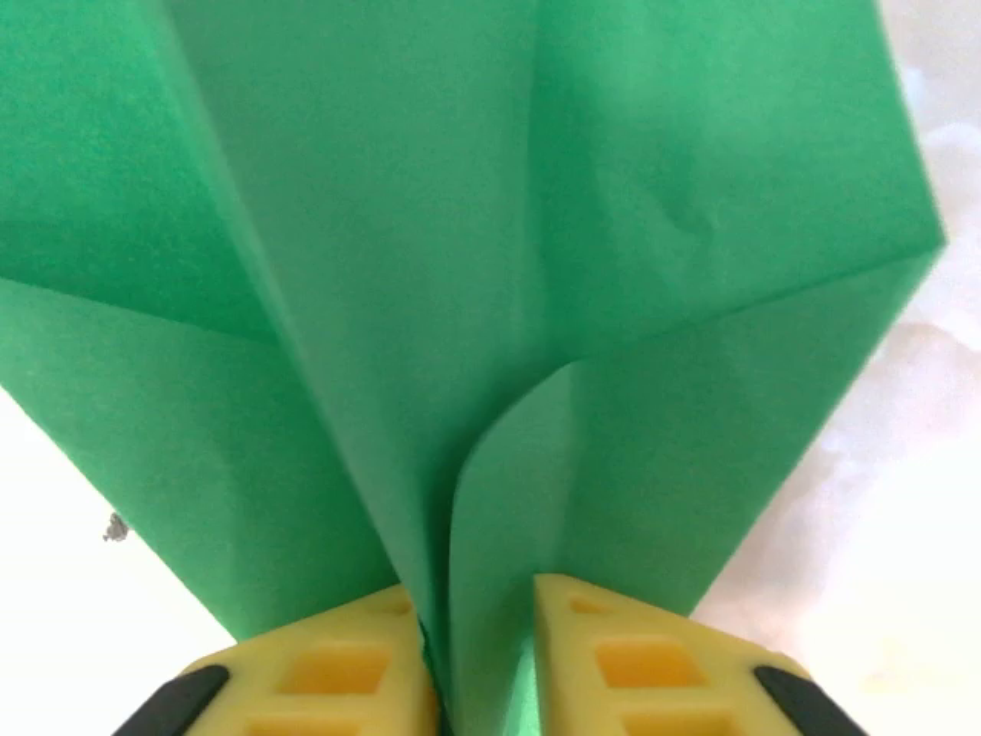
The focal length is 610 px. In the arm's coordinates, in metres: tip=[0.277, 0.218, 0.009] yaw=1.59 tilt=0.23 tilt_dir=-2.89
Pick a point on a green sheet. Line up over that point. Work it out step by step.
Green sheet: at (448, 298)
Where the gripper would land: (495, 602)
Gap right in the image ≈ -0.005 m
Gap up in the image ≈ 0.048 m
Image right, in the arm's axes = (cos(yaw), sin(yaw)) = (cos(1.59), sin(1.59)) = (-0.019, 1.000)
Image up, in the arm's axes = (-sin(yaw), cos(yaw)) = (-1.000, -0.019)
Move = gap right × image right + gap up × image up = -0.005 × (-0.019, 1.000) + 0.048 × (-1.000, -0.019) = (-0.048, -0.006) m
New position = tip + move = (0.277, 0.218) + (-0.048, -0.006) = (0.229, 0.212) m
Length of the move = √((-0.048)² + (-0.006)²) = 0.048 m
Lined up before the move (within 0.02 m)? 0.048 ≥ 0.02, so no
